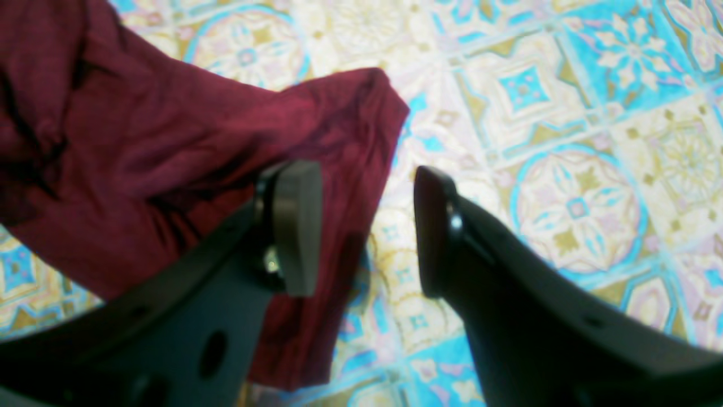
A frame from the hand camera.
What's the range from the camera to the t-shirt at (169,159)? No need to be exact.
19 cm
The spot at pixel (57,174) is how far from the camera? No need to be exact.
19 cm
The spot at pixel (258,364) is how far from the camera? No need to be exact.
18 cm
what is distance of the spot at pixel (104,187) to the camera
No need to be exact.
19 cm
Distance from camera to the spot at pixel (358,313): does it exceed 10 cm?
yes
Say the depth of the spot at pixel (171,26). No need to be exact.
22 cm
